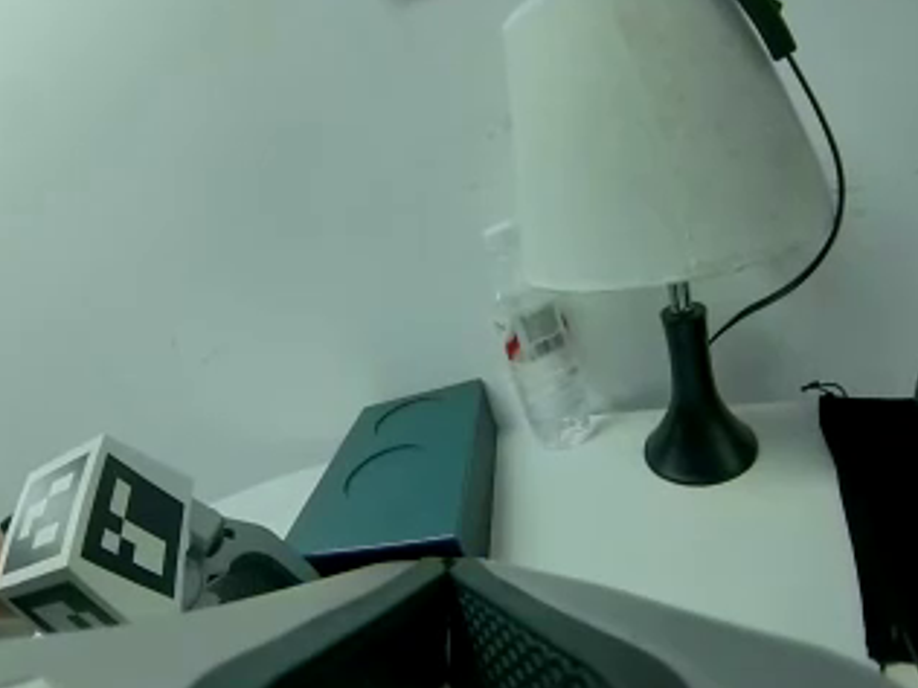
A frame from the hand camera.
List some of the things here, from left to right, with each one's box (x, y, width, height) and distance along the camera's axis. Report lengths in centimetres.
- dark teal box: [288, 380, 209, 195], 35.5 cm
- clear plastic bottle: [485, 224, 111, 223], 38.7 cm
- black cylindrical object: [645, 302, 113, 183], 32.9 cm

